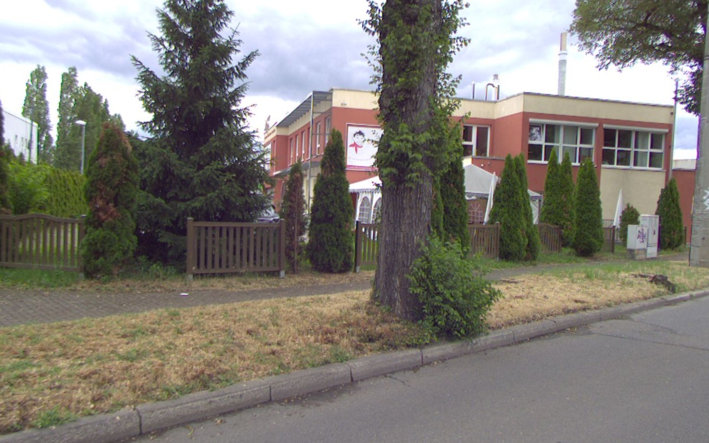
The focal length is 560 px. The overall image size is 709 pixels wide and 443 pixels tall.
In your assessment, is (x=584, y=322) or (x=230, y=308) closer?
(x=230, y=308)

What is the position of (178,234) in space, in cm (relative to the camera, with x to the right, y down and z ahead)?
(-354, 25, 1096)

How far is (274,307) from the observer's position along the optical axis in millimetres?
6813

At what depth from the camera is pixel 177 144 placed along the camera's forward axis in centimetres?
1157

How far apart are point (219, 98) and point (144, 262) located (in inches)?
155

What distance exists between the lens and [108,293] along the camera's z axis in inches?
332

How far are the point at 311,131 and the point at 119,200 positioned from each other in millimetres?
23762

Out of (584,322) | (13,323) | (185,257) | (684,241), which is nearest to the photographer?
(13,323)

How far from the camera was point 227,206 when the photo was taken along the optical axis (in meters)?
11.5

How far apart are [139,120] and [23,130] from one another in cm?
6477

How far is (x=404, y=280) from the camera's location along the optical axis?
6580 millimetres

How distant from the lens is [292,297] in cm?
785

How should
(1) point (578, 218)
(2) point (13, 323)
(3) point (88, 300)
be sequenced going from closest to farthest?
(2) point (13, 323) → (3) point (88, 300) → (1) point (578, 218)

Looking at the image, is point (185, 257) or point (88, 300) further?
point (185, 257)

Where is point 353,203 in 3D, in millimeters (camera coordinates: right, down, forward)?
(-36, -370, 11979)

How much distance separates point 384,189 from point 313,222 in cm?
540

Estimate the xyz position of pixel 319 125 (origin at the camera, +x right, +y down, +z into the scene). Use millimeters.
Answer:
(-1949, -5056, 30499)

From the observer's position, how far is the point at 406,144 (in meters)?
6.22

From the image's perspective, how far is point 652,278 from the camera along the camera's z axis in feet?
40.6

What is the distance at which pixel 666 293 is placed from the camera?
11564mm

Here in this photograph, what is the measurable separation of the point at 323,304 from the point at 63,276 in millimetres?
4885

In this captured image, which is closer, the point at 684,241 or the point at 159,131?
the point at 159,131

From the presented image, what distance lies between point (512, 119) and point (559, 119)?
6.94ft
